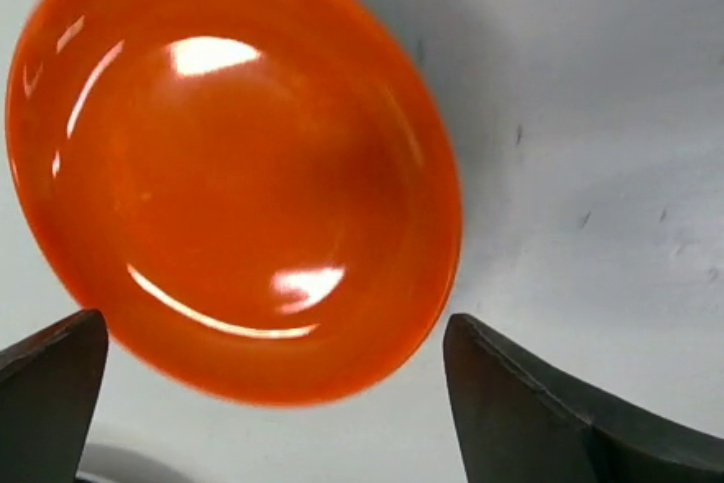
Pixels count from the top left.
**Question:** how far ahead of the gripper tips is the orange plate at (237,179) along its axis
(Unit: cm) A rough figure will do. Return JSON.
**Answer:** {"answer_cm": 7}

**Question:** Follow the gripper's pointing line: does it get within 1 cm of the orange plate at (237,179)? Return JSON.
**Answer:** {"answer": false}

